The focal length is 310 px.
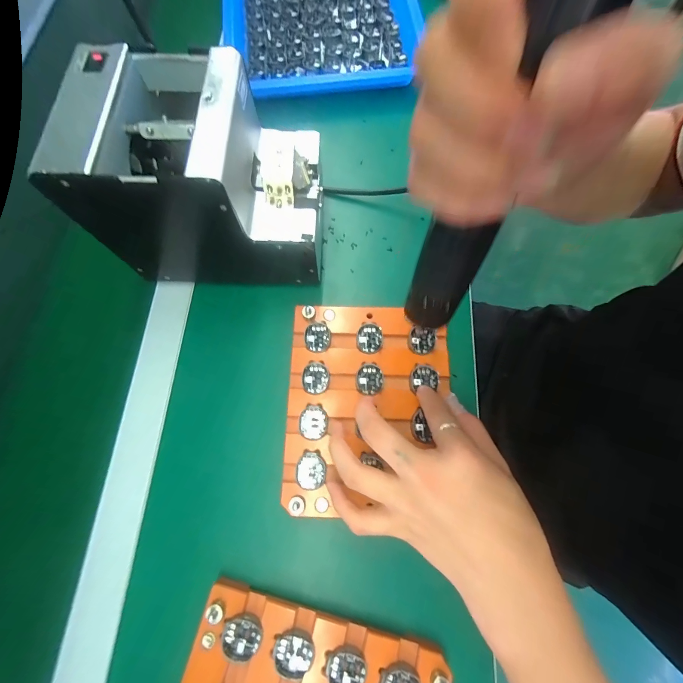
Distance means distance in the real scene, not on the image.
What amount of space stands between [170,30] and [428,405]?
2.848 ft

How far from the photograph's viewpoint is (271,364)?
49.0 cm

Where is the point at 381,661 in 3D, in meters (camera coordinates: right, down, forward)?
(0.029, 0.236, 0.231)

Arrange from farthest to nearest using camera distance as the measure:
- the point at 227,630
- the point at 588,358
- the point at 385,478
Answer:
the point at 588,358
the point at 227,630
the point at 385,478

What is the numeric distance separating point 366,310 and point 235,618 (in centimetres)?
27.4

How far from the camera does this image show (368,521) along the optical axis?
21.4 cm

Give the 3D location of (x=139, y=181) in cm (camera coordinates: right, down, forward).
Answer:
(-13.1, -10.4, 20.4)

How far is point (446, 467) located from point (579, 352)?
0.246 m

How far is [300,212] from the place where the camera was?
0.898ft

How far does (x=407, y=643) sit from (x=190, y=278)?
0.368 meters

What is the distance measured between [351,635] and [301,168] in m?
0.380

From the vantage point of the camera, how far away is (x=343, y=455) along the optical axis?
22.5cm

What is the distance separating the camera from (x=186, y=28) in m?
0.618

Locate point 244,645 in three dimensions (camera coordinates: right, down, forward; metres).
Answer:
(-0.071, 0.223, 0.231)

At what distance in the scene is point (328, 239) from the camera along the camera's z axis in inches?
14.01

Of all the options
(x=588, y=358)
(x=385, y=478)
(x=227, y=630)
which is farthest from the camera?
(x=588, y=358)

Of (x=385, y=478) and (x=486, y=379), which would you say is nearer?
(x=385, y=478)

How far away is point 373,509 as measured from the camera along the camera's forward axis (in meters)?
0.219

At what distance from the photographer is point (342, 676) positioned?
0.226 meters

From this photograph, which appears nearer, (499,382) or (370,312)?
(370,312)

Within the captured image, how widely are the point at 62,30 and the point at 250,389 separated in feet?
2.314

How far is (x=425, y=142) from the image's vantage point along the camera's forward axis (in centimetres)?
12.4

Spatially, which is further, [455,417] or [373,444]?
[455,417]
